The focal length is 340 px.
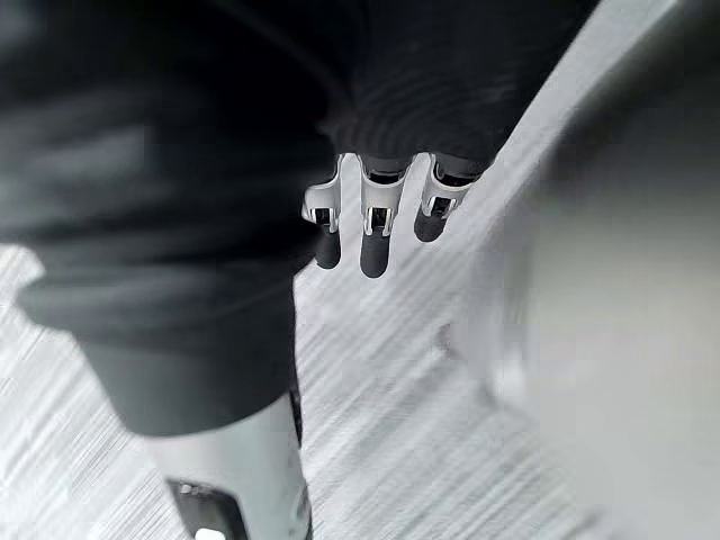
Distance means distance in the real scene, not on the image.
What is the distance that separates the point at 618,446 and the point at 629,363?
0.034m

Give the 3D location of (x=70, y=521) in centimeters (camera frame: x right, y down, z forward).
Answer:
(-64.1, 54.3, 76.4)

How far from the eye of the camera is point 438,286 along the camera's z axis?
52.3cm

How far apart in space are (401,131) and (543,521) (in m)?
0.528

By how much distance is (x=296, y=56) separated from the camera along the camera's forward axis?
0.051m

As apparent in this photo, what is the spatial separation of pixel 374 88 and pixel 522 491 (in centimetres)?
52.6

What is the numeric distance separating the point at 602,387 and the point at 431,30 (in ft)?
0.416

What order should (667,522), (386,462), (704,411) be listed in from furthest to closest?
(386,462)
(667,522)
(704,411)

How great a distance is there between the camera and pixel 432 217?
0.165 metres

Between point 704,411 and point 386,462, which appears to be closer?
point 704,411

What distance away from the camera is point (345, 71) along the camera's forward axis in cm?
6.0

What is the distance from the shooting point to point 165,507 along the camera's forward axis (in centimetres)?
65.4

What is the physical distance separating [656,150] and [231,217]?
0.441 ft

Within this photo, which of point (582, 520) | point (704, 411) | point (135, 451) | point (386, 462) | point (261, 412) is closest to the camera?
point (261, 412)

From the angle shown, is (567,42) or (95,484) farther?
(95,484)

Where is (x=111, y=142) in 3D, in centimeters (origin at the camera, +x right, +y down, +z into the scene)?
(-2.9, -1.7, 4.1)

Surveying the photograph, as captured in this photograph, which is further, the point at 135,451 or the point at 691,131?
the point at 135,451

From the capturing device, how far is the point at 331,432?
1.803ft

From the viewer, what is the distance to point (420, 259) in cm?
54.1

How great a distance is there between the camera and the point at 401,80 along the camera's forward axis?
0.231 feet

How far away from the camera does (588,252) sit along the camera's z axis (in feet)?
0.410

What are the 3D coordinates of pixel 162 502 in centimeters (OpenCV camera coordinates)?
(-36.5, 42.3, 65.9)

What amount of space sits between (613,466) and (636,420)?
26mm
